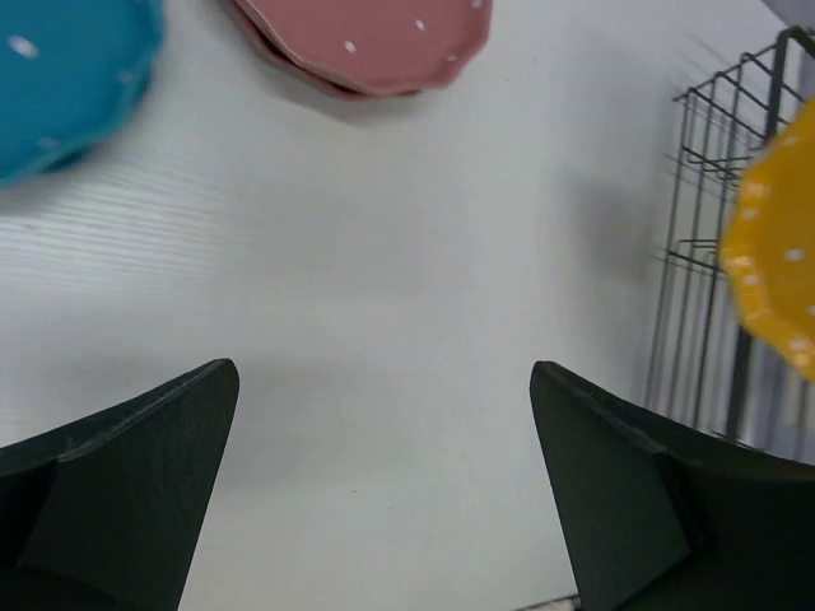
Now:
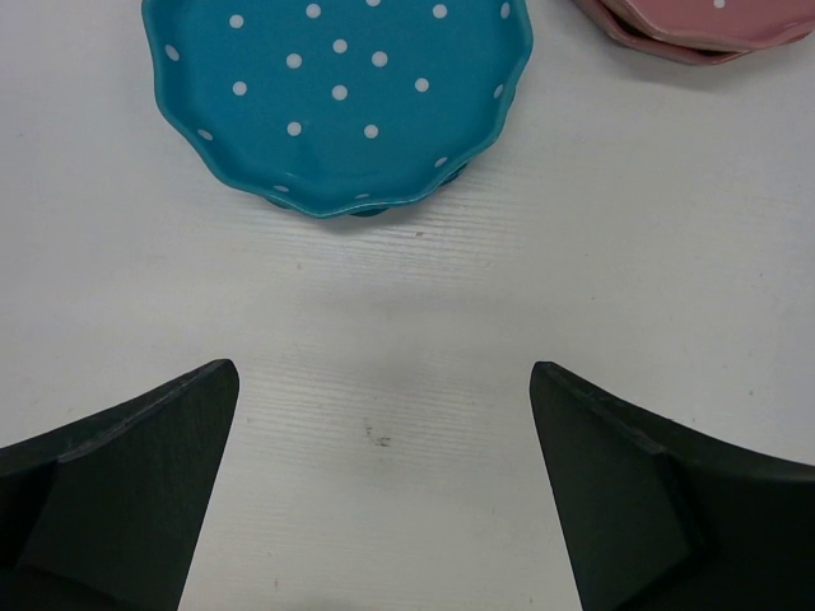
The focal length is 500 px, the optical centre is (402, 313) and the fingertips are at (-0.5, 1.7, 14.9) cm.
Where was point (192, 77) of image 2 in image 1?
out of view
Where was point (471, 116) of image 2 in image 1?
[91, 98]
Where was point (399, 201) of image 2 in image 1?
out of view
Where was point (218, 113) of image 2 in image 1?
out of view
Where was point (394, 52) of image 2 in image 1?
out of view
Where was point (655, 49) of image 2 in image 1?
[298, 73]
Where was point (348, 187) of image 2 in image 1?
out of view
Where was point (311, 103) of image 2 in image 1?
out of view
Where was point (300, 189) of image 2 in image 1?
out of view
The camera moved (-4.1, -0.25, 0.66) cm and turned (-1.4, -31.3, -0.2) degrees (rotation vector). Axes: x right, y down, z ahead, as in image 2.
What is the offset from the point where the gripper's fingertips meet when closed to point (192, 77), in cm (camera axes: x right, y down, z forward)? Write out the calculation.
In image 1: out of view, so can't triangulate
Estimated depth: about 26.0 cm
Right of the camera: about -11.1 cm
Down from the camera: about -12.5 cm
From the fingertips = (right, down, depth) - fingertips = (-11.1, -12.5, 26.0) - (-0.5, 1.7, 14.9) = (-10.6, -14.2, 11.1) cm
Would the fingertips close on that exact spot? no
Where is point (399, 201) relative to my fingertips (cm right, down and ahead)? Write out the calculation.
In image 1: out of view, so can't triangulate
Estimated depth: about 24.8 cm
Right of the camera = (x - centre x) * depth / focal length = (399 - 402) * 24.8 / 500 = -0.1 cm
Down from the camera = (y - centre y) * depth / focal length = (201 - 313) * 24.8 / 500 = -5.6 cm
From the fingertips = (right, down, depth) - fingertips = (-0.1, -5.6, 24.8) - (-0.5, 1.7, 14.9) = (0.4, -7.3, 9.9) cm
Would the fingertips close on that exact spot? no
